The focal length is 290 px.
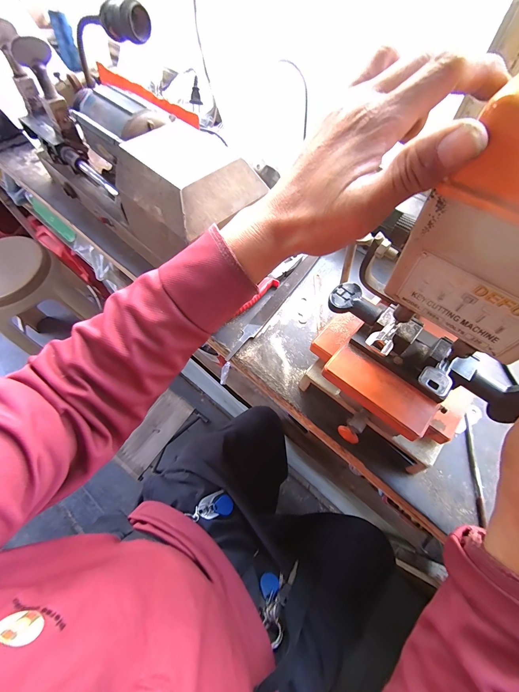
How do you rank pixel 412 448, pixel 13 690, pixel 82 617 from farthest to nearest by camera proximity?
pixel 412 448 > pixel 82 617 > pixel 13 690

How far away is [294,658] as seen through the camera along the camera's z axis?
0.383 meters

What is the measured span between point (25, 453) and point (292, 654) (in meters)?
0.427

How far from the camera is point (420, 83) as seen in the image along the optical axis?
0.159 m

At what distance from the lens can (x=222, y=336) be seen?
1.326 feet

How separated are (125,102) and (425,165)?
1.431 feet

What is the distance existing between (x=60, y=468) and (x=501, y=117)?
0.332m

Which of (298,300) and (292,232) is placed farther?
(298,300)

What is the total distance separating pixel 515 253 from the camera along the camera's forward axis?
0.155 metres

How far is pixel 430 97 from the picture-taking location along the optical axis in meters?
0.160

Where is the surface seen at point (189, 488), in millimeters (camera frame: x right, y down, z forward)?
(-119, 242, 500)

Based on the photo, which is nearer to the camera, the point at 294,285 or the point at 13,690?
the point at 13,690

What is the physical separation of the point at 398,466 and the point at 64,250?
1.329m

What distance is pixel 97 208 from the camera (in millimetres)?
462

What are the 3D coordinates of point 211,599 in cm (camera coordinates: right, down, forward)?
(-5.1, 26.8, 31.2)

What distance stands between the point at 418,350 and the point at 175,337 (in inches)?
9.17

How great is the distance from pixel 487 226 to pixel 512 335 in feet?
0.257

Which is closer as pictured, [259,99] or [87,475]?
[87,475]

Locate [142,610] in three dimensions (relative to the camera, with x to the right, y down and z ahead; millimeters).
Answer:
(-94, 212, 236)

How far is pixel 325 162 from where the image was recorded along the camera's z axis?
0.179m

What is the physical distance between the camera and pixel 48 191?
51.7 cm

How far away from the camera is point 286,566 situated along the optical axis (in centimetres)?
47.9

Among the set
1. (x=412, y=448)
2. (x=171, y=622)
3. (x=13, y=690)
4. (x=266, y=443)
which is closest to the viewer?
(x=13, y=690)
